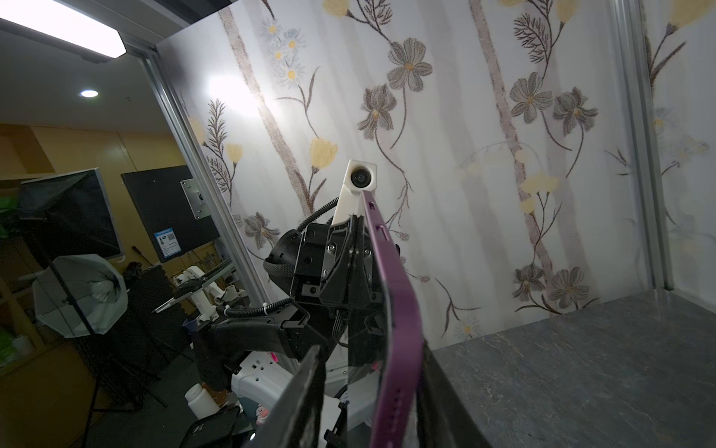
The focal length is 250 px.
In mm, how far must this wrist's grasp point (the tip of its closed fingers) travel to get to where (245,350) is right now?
370

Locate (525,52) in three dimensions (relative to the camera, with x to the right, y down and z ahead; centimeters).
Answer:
(35.6, -34.3, 57.1)

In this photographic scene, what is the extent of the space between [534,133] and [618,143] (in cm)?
19.5

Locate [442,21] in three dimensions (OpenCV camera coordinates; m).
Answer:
(0.168, -0.405, 0.568)

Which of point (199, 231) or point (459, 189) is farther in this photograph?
point (199, 231)

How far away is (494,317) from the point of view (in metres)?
0.717

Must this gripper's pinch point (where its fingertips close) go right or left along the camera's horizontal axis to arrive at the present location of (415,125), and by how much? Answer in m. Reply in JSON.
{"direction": "right", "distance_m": 0.120}

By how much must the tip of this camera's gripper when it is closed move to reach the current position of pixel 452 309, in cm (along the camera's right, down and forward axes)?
(24.2, 20.1, 62.8)

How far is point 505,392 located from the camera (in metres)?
0.526

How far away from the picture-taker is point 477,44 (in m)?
0.574

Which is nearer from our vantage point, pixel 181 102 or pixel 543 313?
pixel 181 102

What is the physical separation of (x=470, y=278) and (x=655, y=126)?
51.4cm

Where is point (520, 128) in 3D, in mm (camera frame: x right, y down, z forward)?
(366, -193, 609)

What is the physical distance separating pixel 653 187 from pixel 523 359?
485 mm

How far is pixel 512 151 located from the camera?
2.042 feet

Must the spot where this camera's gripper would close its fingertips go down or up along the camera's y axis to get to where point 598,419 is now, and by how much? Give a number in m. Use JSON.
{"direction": "down", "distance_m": 0.275}

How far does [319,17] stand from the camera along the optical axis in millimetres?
580

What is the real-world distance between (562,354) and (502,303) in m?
0.170

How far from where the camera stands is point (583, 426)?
1.400 ft

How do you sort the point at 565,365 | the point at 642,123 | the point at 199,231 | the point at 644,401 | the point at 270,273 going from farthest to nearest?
the point at 199,231, the point at 642,123, the point at 565,365, the point at 644,401, the point at 270,273

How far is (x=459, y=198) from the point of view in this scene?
65.8 cm

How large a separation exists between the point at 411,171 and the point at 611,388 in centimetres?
55.5

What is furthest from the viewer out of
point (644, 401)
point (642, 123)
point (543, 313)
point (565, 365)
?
point (543, 313)

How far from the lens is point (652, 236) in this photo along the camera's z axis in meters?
0.618

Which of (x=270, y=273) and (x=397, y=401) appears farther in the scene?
(x=270, y=273)

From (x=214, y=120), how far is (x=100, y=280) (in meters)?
2.976

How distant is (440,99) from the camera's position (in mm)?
606
